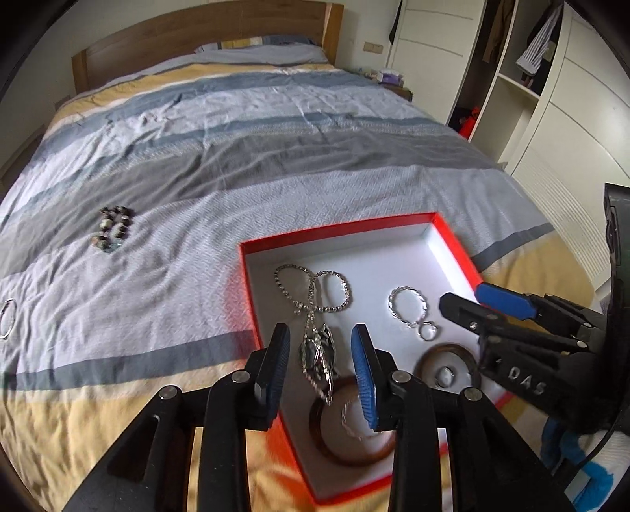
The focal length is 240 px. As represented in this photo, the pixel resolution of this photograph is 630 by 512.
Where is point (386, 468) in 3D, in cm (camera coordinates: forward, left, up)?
(13.2, -5.0, -15.1)

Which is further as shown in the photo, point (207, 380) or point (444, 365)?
point (444, 365)

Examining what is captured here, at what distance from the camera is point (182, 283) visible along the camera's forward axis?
200 millimetres

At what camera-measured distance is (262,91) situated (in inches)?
22.44

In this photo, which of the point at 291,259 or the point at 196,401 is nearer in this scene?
the point at 196,401

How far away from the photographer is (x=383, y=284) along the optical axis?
226mm

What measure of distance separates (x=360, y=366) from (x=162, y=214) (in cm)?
27.8

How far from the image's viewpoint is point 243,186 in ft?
0.936

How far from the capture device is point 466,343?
0.658 feet

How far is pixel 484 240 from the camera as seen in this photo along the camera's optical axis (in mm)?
279

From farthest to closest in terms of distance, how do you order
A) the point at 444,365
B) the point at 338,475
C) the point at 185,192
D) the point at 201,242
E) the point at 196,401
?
the point at 185,192
the point at 201,242
the point at 444,365
the point at 338,475
the point at 196,401

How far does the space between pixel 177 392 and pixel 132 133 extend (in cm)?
63.7

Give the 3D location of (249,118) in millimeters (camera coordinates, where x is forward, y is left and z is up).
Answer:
(432, 151, 320)

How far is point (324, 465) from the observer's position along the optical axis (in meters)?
0.132

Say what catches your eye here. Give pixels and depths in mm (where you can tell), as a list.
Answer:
- beaded bracelet (112, 232)
- small ring (428, 331)
- brown bangle (347, 449)
- red box (343, 230): 217 mm
- thin hoop (7, 323)
- striped bedspread (236, 138): 369 mm

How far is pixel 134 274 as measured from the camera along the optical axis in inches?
7.69

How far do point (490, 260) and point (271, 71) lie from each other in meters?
1.148

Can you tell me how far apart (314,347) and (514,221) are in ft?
1.318
